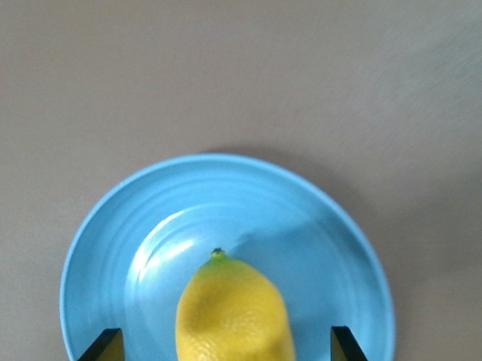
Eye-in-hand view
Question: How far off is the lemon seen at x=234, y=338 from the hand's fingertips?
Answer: Roughly 0.4 cm.

